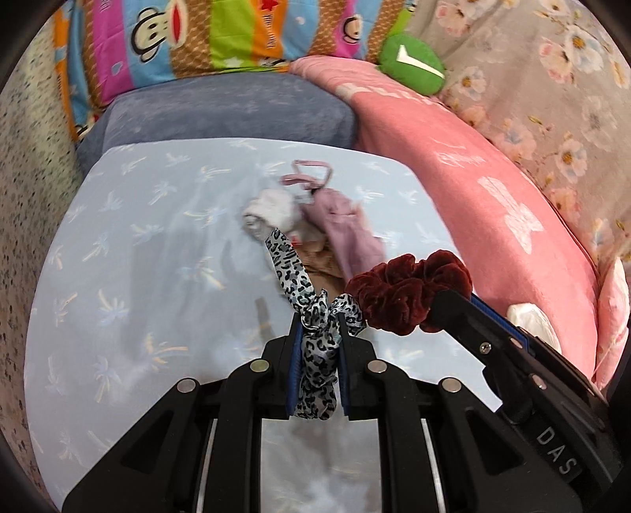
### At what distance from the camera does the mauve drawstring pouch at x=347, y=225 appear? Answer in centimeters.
Roughly 22.1 centimeters

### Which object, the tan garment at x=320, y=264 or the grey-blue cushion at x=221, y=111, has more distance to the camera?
The grey-blue cushion

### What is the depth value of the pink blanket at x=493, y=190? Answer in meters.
Roughly 0.487 meters

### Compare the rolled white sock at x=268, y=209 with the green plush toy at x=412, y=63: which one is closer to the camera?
The rolled white sock

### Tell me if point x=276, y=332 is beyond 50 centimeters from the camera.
No

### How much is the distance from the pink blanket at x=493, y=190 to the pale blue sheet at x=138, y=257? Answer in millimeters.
Roughly 727 millimeters

